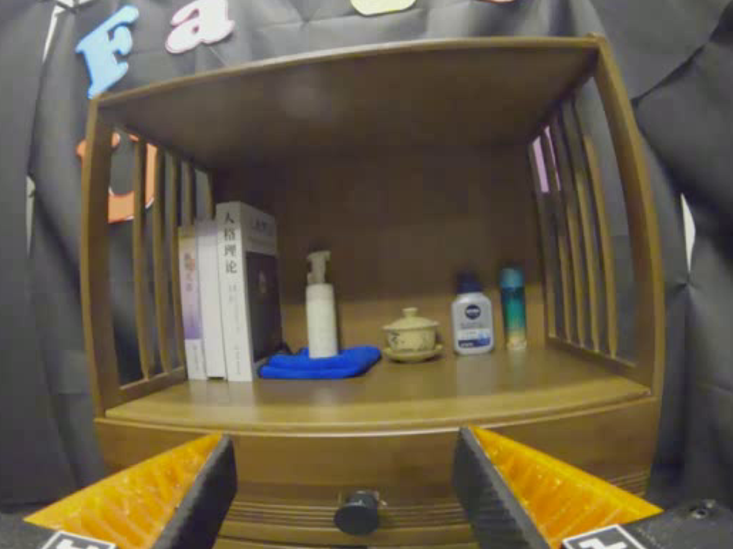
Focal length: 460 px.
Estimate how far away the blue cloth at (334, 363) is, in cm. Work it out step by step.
Real span: about 15.6 cm
Endpoints: (260, 369), (377, 360)
Apparent span = sqrt((377 - 260)^2 + (369 - 360)^2) = 117 px
Distance = focal length * real span / apparent span = 460 * 15.6 / 117 = 61.3 cm
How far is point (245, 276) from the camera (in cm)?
59.1
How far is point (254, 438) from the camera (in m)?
0.366
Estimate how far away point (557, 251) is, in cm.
62.8
